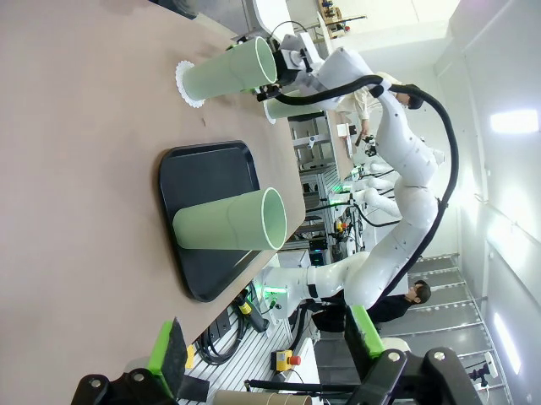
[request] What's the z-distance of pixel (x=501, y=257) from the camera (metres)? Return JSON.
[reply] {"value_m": 3.01}
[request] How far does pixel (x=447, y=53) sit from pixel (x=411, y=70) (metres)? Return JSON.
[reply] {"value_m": 0.74}
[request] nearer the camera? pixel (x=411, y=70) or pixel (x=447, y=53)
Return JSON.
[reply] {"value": "pixel (x=447, y=53)"}
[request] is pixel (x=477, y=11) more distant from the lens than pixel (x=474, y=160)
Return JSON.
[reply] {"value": false}
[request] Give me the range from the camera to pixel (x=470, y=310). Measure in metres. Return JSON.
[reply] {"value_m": 3.59}
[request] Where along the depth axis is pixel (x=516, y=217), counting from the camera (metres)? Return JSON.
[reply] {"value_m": 2.65}
